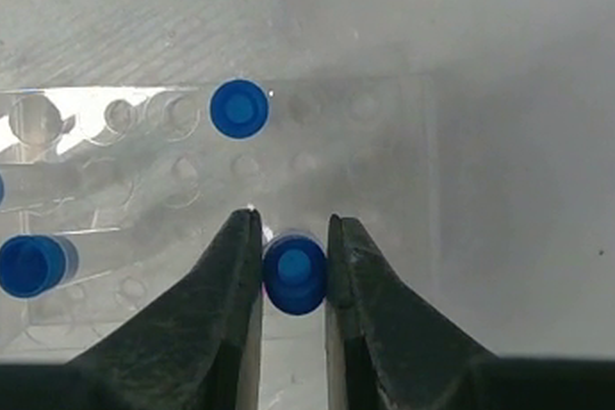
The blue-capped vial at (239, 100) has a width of 1.3 cm.
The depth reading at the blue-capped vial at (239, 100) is 16.7 cm.
